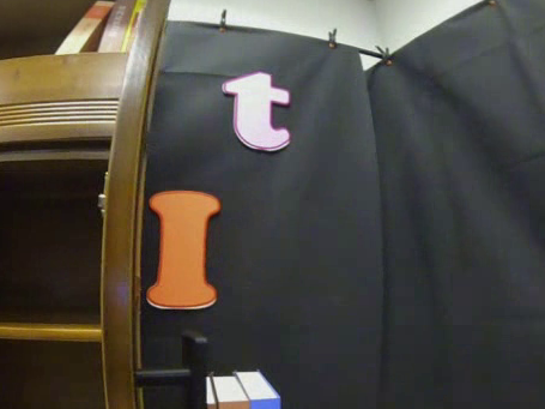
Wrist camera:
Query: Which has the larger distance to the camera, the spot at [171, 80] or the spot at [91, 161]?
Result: It's the spot at [171, 80].
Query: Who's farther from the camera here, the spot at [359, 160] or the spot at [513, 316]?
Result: I'd go with the spot at [359, 160].
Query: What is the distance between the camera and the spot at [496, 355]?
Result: 0.697 meters, roughly.
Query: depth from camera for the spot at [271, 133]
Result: It's about 1.179 meters away.
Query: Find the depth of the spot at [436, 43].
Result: Close to 1.086 meters.
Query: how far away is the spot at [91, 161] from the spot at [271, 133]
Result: roughly 0.788 meters
